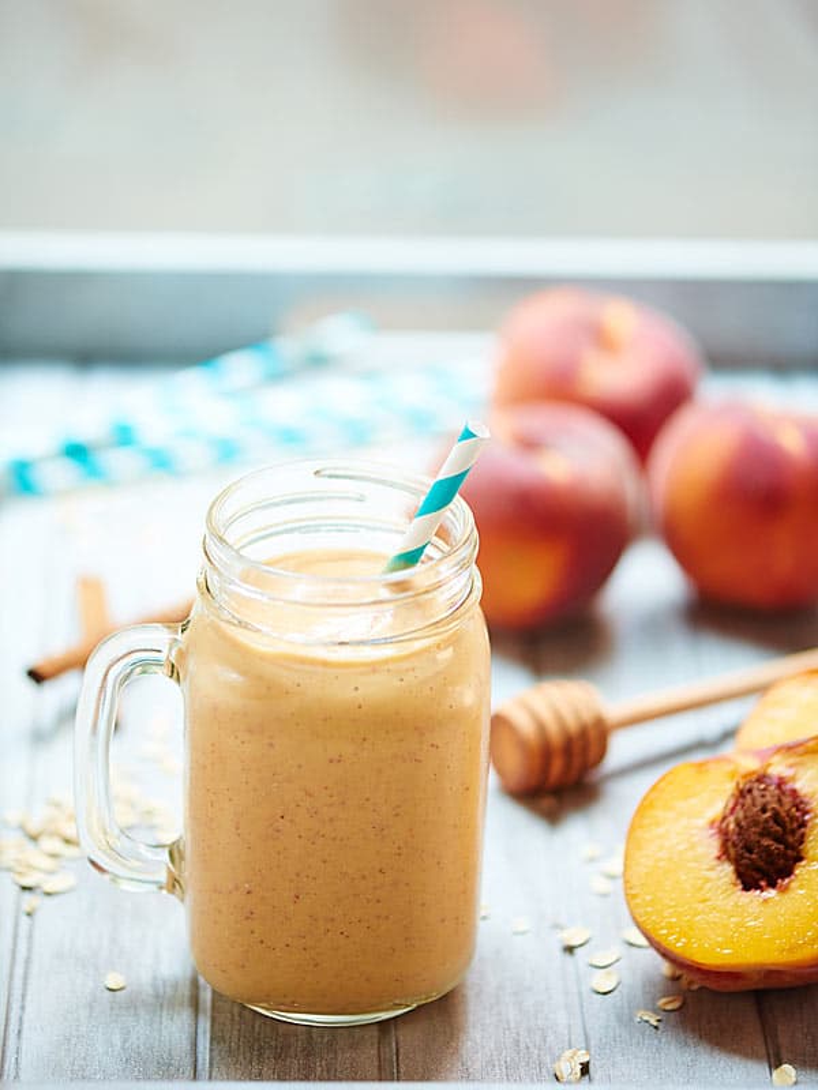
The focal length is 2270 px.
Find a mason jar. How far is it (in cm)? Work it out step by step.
Pixel: (314, 745)
Edge pixels: (310, 1019), (318, 463)
Apparent span = √((318 - 310)² + (1019 - 463)²) = 556 px
Actual span ≈ 13.3 cm
Distance = focal length · actual span / apparent span = 2270 · 13.3 / 556 = 54.3 cm
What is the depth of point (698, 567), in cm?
75.6
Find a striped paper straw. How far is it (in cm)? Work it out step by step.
Pixel: (441, 495)
Edge pixels: (397, 570), (481, 424)
Apparent span = √((481 - 397)² + (570 - 424)²) = 168 px
Actual span ≈ 4.0 cm
Distance = focal length · actual span / apparent span = 2270 · 4.0 / 168 = 54.0 cm
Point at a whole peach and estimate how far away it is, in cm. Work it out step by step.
Pixel: (550, 511)
Edge pixels: (528, 628), (571, 405)
Apparent span = √((571 - 528)² + (628 - 405)²) = 227 px
Actual span ≈ 7.4 cm
Distance = focal length · actual span / apparent span = 2270 · 7.4 / 227 = 74.0 cm
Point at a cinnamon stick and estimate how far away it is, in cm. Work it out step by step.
Pixel: (93, 639)
Edge pixels: (29, 675), (191, 602)
Apparent span = √((191 - 29)² + (675 - 602)²) = 178 px
Actual span ≈ 5.5 cm
Distance = focal length · actual span / apparent span = 2270 · 5.5 / 178 = 70.1 cm
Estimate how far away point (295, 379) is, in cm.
92.2
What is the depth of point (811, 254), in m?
0.949
